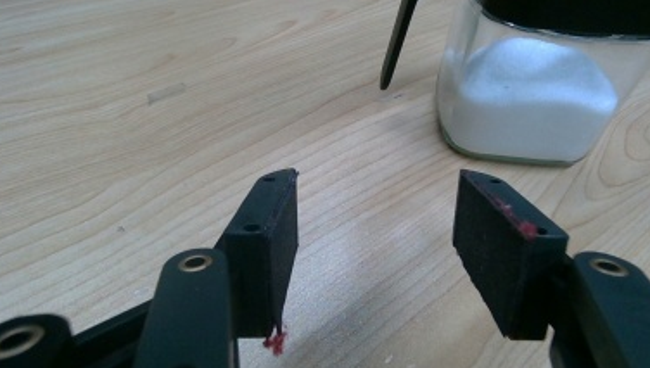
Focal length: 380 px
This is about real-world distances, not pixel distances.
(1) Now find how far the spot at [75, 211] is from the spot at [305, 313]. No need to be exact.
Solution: 104 millimetres
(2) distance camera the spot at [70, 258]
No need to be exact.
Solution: 141 millimetres
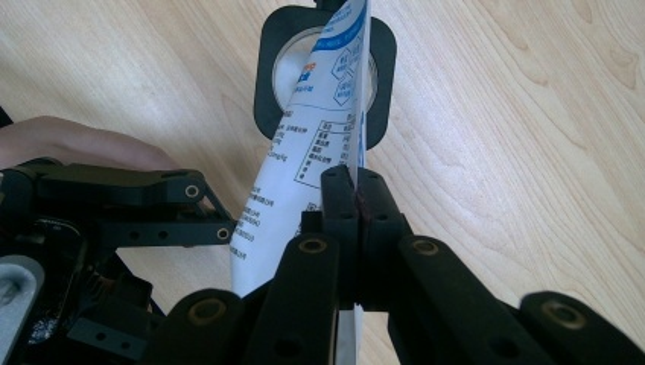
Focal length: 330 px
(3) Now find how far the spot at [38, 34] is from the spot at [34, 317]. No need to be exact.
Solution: 227 millimetres
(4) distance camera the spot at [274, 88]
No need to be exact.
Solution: 177 millimetres
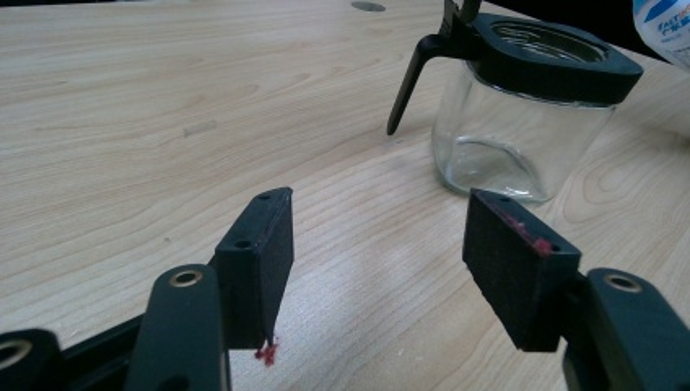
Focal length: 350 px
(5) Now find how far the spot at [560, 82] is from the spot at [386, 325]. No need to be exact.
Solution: 129 millimetres
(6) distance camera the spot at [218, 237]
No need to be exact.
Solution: 163 millimetres
